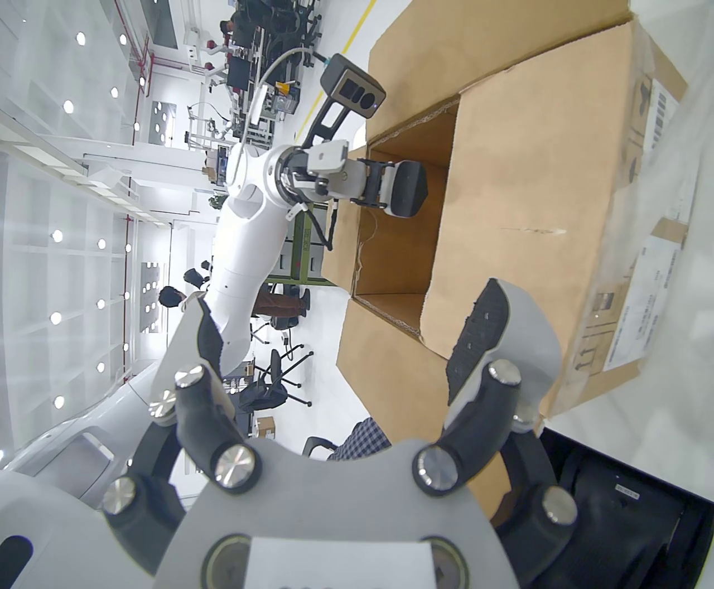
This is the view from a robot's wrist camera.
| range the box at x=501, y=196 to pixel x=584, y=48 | 9.1 centimetres |
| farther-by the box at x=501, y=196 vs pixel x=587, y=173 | 5.1 centimetres |
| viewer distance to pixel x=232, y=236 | 37.2 centimetres |
